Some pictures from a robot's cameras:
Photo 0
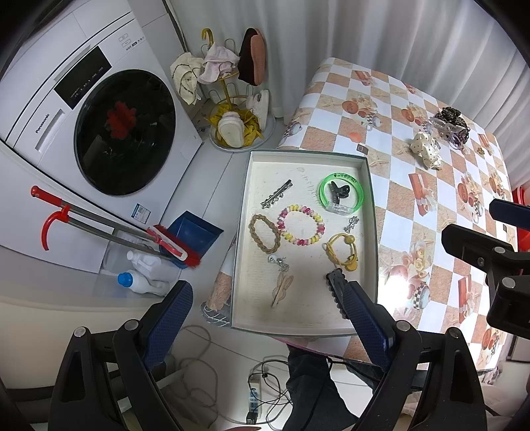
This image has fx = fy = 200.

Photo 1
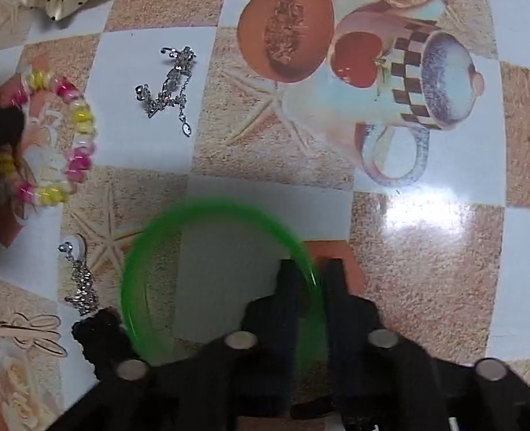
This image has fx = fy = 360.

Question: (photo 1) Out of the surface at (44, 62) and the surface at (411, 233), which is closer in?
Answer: Looks like the surface at (411, 233).

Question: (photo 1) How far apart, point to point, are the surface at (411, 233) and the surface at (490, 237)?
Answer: 3.5 centimeters

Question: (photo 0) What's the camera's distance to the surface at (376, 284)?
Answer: About 26.3 centimeters.

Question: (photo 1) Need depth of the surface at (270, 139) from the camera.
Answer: Somewhere near 13.5 centimeters.

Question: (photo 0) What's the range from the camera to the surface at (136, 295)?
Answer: It's roughly 68.8 centimeters from the lens.

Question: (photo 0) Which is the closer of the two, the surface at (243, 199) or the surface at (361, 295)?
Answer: Closer: the surface at (361, 295)

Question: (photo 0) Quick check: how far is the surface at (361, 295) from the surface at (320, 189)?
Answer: About 27.0 centimeters.

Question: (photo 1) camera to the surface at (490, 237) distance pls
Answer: That's 12.1 centimeters.

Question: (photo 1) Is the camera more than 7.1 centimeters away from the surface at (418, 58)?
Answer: yes

